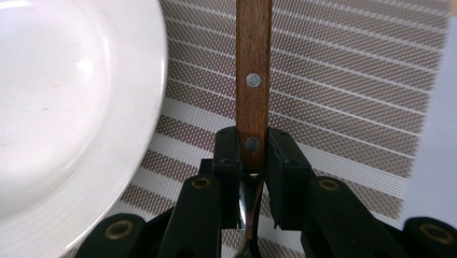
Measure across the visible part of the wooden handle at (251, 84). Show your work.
Real size ≈ 1.2 cm
Edge pixels: (236, 84), (268, 84)
Size in the image = 268 - 236 = 32 px
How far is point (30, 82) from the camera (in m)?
0.158
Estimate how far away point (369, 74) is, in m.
0.141
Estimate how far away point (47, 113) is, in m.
0.152
